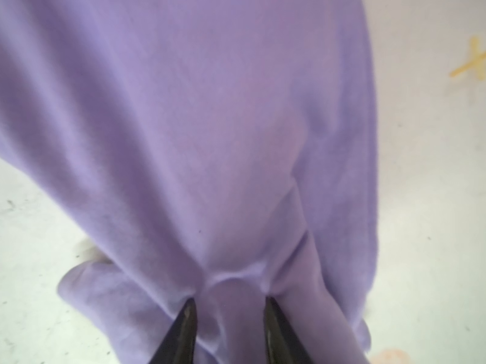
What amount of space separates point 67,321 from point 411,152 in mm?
244

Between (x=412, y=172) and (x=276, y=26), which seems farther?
(x=412, y=172)

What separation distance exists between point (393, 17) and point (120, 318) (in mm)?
199

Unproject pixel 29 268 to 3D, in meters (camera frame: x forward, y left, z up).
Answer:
(0.131, 0.151, -0.057)

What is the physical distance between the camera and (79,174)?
0.306ft

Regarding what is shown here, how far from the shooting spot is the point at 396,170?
0.379ft

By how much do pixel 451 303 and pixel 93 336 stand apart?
0.237 metres

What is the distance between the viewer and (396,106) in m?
0.111

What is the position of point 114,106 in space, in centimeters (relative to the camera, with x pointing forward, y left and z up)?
(9.3, 6.1, 3.3)

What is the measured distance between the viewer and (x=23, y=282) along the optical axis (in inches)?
5.23

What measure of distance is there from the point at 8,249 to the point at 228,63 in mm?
186

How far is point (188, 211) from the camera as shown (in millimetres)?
104

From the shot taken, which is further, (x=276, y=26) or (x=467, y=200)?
(x=467, y=200)

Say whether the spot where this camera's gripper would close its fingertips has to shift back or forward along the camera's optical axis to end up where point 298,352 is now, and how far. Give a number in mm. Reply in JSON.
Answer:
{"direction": "back", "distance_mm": 29}

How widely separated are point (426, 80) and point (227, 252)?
12.7 cm

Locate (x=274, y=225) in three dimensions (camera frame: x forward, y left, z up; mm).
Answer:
(102, -15, -21)

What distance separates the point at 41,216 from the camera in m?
0.124

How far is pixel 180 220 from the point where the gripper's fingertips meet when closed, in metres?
0.046

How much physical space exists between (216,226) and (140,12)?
0.311 ft

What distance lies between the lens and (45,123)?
3.53 inches

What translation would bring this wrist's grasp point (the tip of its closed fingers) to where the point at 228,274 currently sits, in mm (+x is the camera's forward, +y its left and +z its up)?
(12, 0, 10)

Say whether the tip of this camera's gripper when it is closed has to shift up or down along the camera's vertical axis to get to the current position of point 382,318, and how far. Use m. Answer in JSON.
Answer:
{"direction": "down", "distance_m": 0.025}

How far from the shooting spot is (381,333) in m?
0.131

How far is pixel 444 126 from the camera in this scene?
0.366 ft

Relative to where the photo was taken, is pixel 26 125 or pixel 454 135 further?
pixel 454 135
